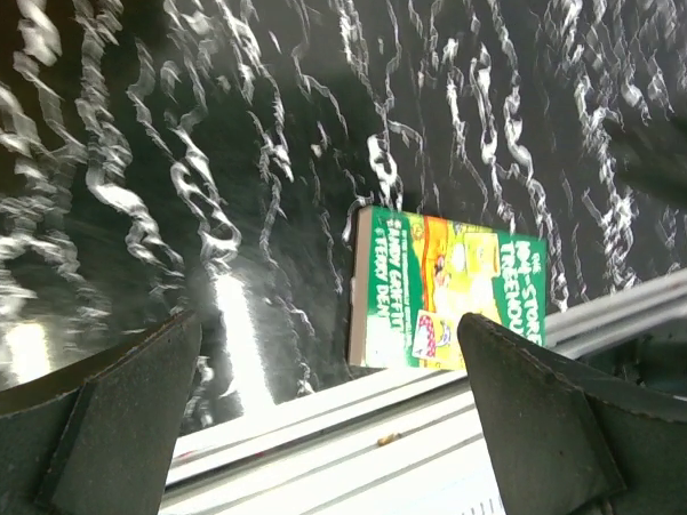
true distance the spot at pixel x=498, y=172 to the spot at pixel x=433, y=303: 16.9 centimeters
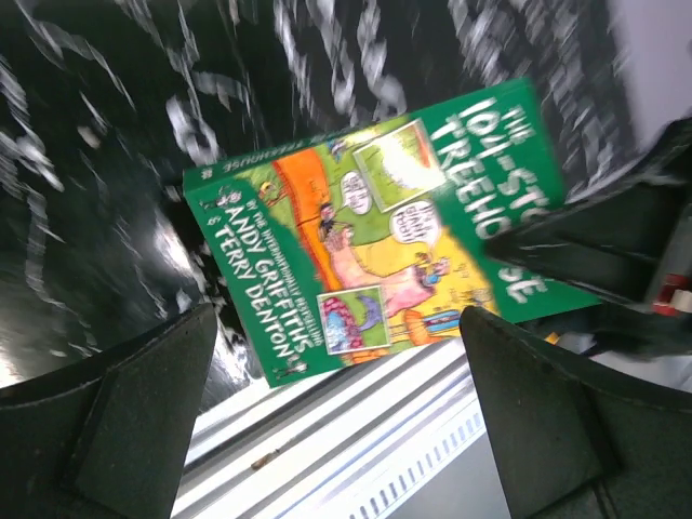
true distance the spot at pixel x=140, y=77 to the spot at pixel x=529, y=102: 23.9 centimeters
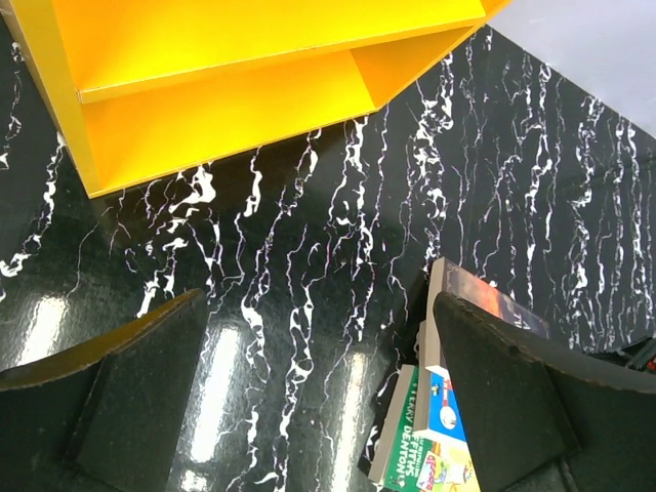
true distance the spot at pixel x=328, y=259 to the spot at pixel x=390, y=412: 18.7 centimeters
